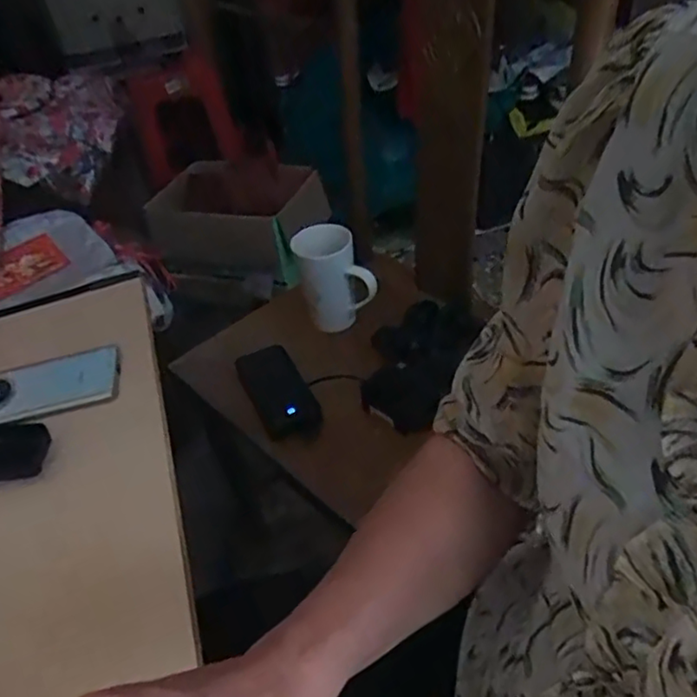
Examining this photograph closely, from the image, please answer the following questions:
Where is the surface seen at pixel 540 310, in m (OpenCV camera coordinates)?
(0.103, -0.020, 0.340)

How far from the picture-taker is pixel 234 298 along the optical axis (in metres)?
1.76

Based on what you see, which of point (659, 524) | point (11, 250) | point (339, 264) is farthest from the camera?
point (11, 250)

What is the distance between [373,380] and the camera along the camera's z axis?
829mm

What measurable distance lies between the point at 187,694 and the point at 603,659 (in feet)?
0.57

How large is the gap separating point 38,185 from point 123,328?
77.7cm

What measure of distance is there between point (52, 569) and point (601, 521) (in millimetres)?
427

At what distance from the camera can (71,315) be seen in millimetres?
746

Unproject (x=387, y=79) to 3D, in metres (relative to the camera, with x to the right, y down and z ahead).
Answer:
(0.116, -0.789, 1.856)

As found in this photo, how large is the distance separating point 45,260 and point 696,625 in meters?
1.20

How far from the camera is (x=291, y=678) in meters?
0.26

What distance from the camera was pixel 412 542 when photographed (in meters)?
0.34

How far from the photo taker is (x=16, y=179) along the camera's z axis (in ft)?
4.27

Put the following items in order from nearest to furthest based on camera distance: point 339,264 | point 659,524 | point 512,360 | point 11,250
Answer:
point 659,524
point 512,360
point 339,264
point 11,250

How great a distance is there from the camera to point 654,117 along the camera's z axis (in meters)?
0.26

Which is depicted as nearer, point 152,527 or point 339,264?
point 152,527

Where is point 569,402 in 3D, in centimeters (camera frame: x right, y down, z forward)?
(10.1, 2.5, 28.9)

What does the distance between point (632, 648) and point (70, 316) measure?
67.7 cm

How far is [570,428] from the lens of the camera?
0.29m

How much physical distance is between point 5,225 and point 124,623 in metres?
1.00

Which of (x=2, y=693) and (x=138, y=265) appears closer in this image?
(x=2, y=693)

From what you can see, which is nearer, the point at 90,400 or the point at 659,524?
the point at 659,524

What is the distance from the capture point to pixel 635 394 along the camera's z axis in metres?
0.27
